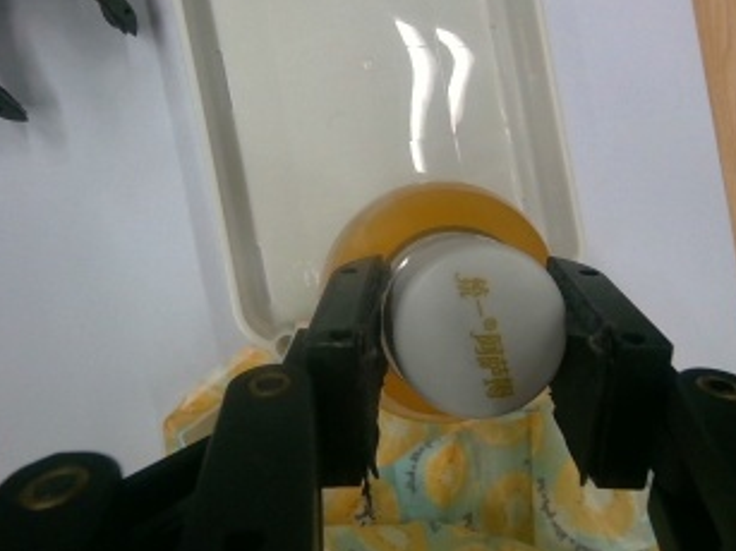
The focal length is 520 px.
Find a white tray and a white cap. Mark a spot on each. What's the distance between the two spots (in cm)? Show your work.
White tray: at (379, 89), depth: about 32.3 cm
White cap: at (473, 338), depth: about 8.8 cm
Gap across the image: about 13.0 cm
Depth gap = 32.3 - 8.8 = 23.5 cm
Straight-line distance = sqrt(gap across the image^2 + depth gap^2) = sqrt(13.0^2 + 23.5^2) = 26.9 cm
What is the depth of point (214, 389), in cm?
29.6
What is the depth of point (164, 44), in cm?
29.6
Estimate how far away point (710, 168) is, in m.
0.382
